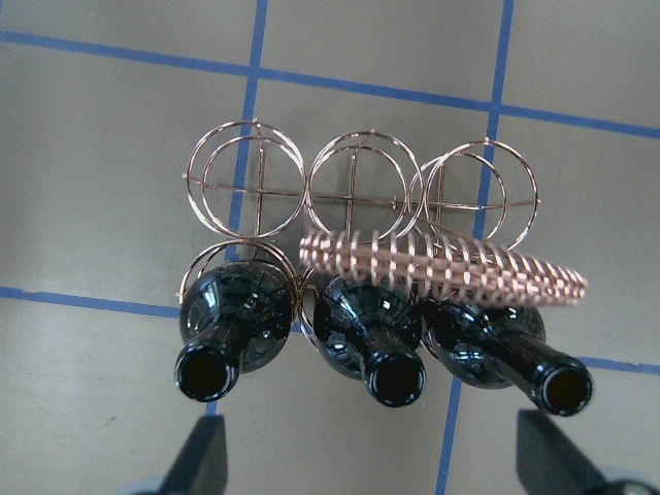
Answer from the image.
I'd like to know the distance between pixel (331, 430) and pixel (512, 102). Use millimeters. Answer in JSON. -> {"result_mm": 372}
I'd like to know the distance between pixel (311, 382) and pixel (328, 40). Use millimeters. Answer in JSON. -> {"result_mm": 334}
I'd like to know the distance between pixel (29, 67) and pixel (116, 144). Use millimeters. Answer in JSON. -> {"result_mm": 107}
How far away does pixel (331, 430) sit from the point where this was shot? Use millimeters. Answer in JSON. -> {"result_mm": 475}
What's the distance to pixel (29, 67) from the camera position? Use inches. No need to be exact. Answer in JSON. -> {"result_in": 18}
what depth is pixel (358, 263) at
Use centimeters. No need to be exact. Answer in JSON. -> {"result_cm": 16}
